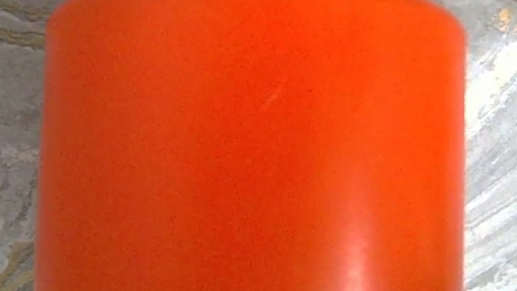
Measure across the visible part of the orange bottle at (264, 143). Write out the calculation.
Actual size ~ 5.2 cm
Endpoints: (44, 141), (462, 145)
Size in the image = sqrt((462 - 44)**2 + (145 - 141)**2) = 418 px
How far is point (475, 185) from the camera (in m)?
0.131
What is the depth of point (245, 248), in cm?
5.3
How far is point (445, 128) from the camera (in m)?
0.062
